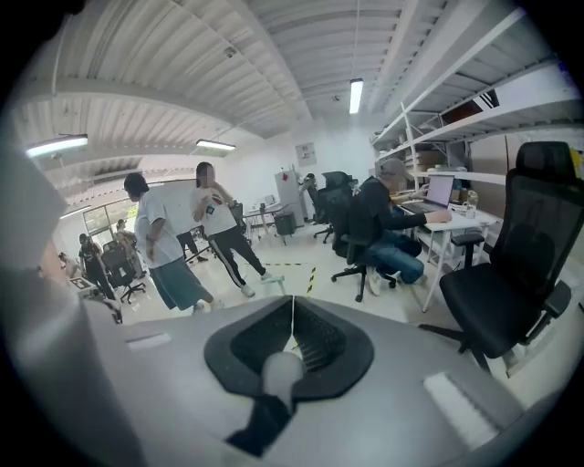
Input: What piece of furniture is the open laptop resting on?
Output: The open laptop is on a white desk.
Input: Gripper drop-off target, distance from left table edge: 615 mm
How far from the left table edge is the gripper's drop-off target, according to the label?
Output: 615 mm
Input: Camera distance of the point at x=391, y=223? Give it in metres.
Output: 0.77
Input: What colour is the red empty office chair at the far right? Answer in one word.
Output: Black
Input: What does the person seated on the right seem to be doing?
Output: The person seems to be working at a desk with a laptop.
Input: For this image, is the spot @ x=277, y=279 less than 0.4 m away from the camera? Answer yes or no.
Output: no
